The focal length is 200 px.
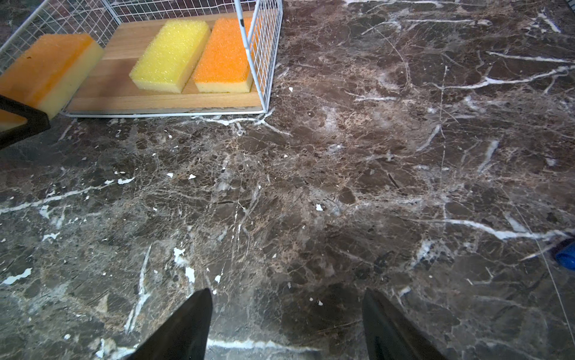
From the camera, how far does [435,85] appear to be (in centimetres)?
24.4

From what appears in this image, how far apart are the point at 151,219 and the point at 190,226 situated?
0.160ft

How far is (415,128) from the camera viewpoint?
0.738ft

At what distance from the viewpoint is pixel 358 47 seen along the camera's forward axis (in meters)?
0.284

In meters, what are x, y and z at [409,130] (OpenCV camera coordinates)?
(0.140, -0.058, 0.225)

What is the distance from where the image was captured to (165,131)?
269 mm

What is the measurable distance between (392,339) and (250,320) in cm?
13.8

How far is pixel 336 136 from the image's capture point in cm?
23.3

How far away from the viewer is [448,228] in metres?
0.182

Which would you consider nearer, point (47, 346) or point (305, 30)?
point (47, 346)

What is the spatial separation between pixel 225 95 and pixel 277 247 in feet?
0.622

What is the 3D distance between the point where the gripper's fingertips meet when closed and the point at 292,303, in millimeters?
92

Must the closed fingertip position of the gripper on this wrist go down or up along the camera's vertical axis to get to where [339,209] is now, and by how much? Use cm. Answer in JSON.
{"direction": "up", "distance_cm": 2.8}

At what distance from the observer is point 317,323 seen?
16.7 centimetres

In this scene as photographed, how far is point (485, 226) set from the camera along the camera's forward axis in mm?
179

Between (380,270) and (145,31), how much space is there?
0.478 metres

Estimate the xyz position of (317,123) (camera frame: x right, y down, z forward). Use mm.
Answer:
(40, -70, 243)

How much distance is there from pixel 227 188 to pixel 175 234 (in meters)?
0.069

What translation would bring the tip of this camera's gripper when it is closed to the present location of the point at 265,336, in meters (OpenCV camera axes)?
(-0.015, 0.066, 0.073)

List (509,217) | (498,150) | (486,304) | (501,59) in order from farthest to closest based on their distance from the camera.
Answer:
1. (501,59)
2. (498,150)
3. (509,217)
4. (486,304)

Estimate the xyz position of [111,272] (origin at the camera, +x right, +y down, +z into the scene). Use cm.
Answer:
(-17.5, 8.2, 20.4)

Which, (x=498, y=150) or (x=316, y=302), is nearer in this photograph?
(x=316, y=302)

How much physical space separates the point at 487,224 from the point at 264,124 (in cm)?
24.2

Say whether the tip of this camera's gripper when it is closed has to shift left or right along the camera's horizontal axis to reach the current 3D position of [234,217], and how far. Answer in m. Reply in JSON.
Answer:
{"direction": "left", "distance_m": 0.052}

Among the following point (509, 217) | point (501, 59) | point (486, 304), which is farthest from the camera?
point (501, 59)

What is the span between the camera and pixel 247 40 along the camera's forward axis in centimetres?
18.0

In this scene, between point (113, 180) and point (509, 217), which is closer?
point (509, 217)
